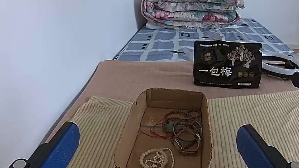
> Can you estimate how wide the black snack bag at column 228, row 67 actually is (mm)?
Probably around 153 millimetres.
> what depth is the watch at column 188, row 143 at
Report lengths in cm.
The camera is 41 centimetres from the watch at column 188, row 143.
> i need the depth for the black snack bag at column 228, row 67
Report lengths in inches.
The camera is 24 inches from the black snack bag at column 228, row 67.
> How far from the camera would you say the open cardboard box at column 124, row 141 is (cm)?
About 37 centimetres from the camera.
